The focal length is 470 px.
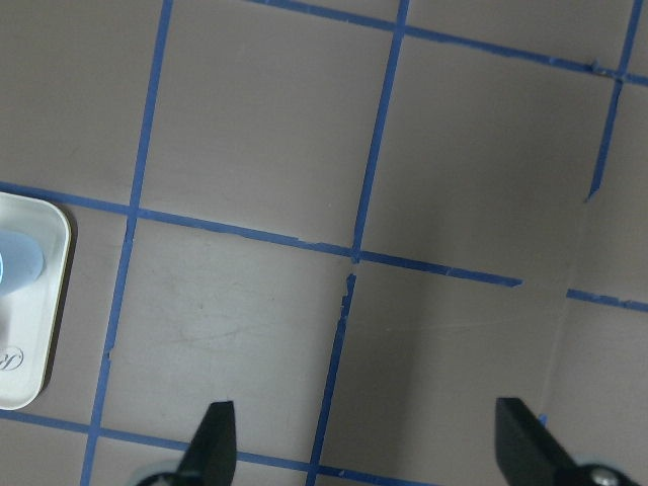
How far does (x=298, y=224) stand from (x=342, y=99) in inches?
5.52

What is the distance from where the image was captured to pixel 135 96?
0.491 meters

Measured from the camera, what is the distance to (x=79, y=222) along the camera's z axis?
0.497 m

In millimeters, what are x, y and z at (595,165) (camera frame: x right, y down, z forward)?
(293, -87, 510)

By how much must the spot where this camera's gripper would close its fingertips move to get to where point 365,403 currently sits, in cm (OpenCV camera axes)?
(2.9, 11.7, 35.6)

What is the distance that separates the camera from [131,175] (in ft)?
1.627

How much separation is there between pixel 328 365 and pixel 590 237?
1.048ft

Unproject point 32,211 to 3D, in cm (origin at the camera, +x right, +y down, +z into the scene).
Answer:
(-30.8, -3.5, 49.1)

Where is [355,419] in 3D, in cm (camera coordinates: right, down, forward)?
(3.2, 19.2, 51.7)

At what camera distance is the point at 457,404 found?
51.9 centimetres

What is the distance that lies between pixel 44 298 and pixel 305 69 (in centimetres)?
36.8

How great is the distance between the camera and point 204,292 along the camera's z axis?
50.5 cm

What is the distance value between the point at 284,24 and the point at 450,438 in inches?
19.00

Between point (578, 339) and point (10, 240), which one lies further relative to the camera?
point (578, 339)

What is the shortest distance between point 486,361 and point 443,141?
246 millimetres

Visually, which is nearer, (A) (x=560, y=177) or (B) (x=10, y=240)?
(B) (x=10, y=240)

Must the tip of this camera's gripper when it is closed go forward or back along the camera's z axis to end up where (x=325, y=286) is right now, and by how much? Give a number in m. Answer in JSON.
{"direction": "forward", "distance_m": 0.348}

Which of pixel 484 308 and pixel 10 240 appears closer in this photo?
pixel 10 240

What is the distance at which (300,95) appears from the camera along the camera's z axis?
1.629 feet

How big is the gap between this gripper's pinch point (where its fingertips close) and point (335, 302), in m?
0.349

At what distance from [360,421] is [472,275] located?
20.1cm

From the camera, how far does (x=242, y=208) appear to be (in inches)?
19.73

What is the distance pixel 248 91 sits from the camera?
49.5 cm

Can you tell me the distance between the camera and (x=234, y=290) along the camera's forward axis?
0.505m

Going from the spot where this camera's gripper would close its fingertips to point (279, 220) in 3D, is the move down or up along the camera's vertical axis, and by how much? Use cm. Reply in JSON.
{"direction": "up", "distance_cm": 8.4}
